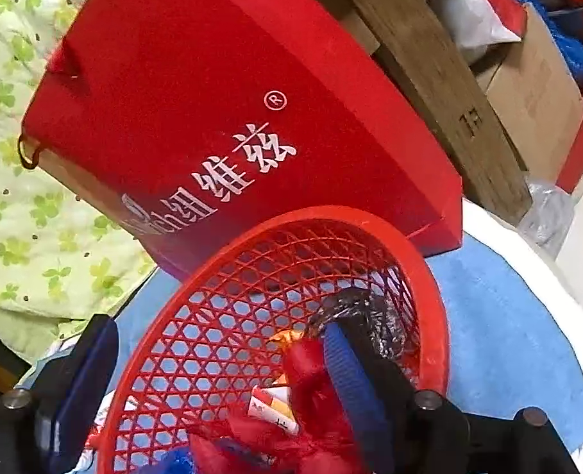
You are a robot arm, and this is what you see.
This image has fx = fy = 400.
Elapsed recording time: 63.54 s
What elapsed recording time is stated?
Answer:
63.54 s
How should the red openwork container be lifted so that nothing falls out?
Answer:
Grip the rim and keep it level.
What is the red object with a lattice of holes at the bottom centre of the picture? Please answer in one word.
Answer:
Basket
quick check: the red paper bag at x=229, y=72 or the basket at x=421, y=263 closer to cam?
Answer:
basket
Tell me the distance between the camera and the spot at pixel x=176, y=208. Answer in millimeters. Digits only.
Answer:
310
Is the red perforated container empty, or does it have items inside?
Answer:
It has several items inside.
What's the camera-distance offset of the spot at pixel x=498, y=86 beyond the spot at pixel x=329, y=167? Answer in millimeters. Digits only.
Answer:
320
